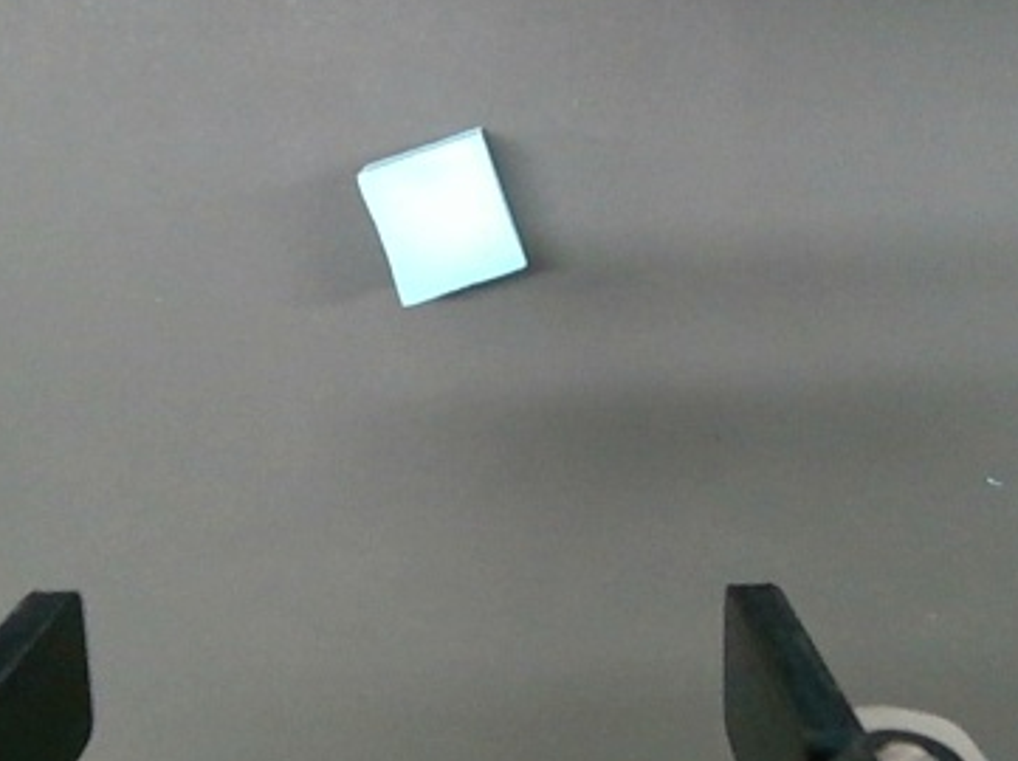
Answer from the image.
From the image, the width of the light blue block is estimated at 6 cm.
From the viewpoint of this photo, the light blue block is 48 cm away.
